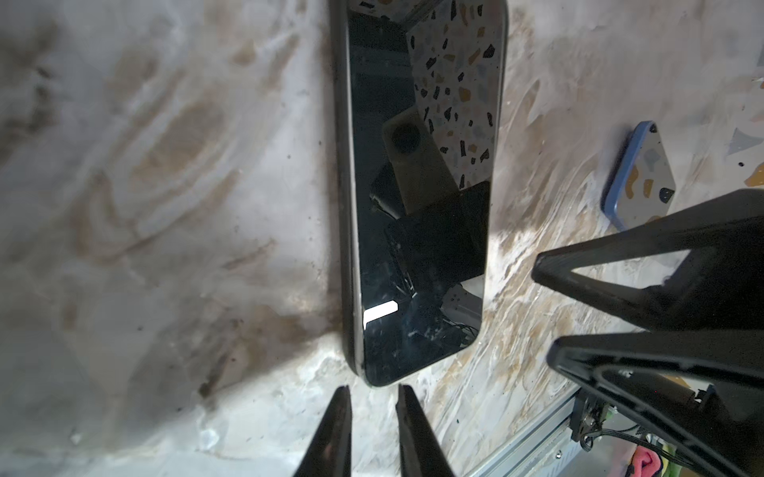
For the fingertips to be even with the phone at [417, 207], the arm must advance 4.3 cm.
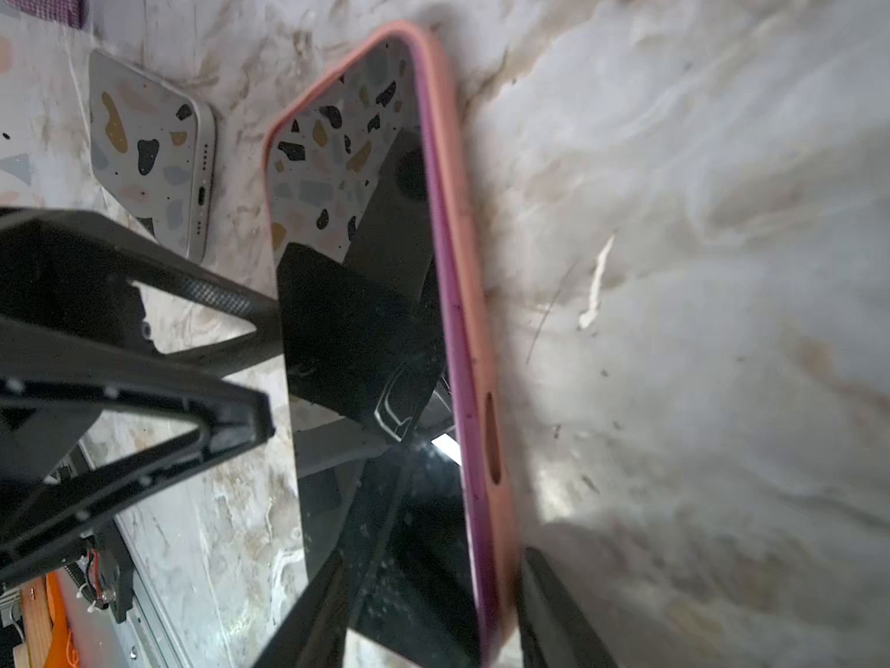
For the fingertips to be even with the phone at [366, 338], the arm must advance 3.3 cm.
